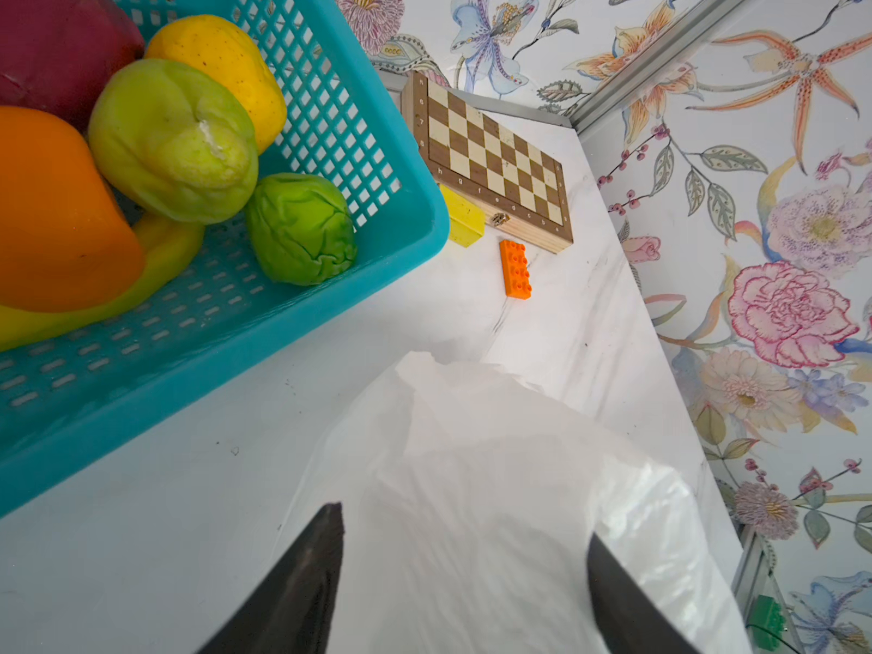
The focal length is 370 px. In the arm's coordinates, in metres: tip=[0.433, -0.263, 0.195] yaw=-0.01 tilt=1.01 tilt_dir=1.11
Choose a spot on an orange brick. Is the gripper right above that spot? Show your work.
Orange brick: pixel (513, 250)
Where the gripper would land: (278, 503)
Gap right in the image: about 0.215 m
Gap up in the image: about 0.245 m
Image right, in the arm's axes = (cos(yaw), sin(yaw)) = (cos(-0.01), sin(-0.01)) = (1.000, -0.010)
Image up, in the arm's axes = (-sin(yaw), cos(yaw)) = (0.010, 1.000)
Move = gap right * image right + gap up * image up = 0.215 * (1.000, -0.010) + 0.245 * (0.010, 1.000) = (0.217, 0.243) m
New position = tip + move = (0.433, -0.263) + (0.217, 0.243) = (0.650, -0.020) m
Length of the move = sqrt(0.217^2 + 0.243^2) = 0.326 m
Lined up (within 0.02 m)? 0.326 >= 0.02, so no
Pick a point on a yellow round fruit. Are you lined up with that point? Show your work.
Yellow round fruit: pixel (204, 42)
Where the gripper would land: (278, 503)
Gap right in the image: about -0.095 m
Gap up in the image: about 0.224 m
Image right, in the arm's axes = (cos(yaw), sin(yaw)) = (cos(-0.01), sin(-0.01)) = (1.000, -0.010)
Image up, in the arm's axes = (-sin(yaw), cos(yaw)) = (0.010, 1.000)
Move = gap right * image right + gap up * image up = -0.095 * (1.000, -0.010) + 0.224 * (0.010, 1.000) = (-0.093, 0.225) m
New position = tip + move = (0.433, -0.263) + (-0.093, 0.225) = (0.340, -0.038) m
Length of the move = sqrt((-0.093)^2 + 0.225^2) = 0.243 m
Lined up (within 0.02 m)? 0.243 >= 0.02, so no
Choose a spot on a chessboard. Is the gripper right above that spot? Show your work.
Chessboard: pixel (476, 155)
Where the gripper would land: (278, 503)
Gap right in the image: about 0.145 m
Gap up in the image: about 0.322 m
Image right, in the arm's axes = (cos(yaw), sin(yaw)) = (cos(-0.01), sin(-0.01)) = (1.000, -0.010)
Image up, in the arm's axes = (-sin(yaw), cos(yaw)) = (0.010, 1.000)
Move = gap right * image right + gap up * image up = 0.145 * (1.000, -0.010) + 0.322 * (0.010, 1.000) = (0.148, 0.321) m
New position = tip + move = (0.433, -0.263) + (0.148, 0.321) = (0.581, 0.058) m
Length of the move = sqrt(0.148^2 + 0.321^2) = 0.353 m
Lined up (within 0.02 m)? 0.353 >= 0.02, so no
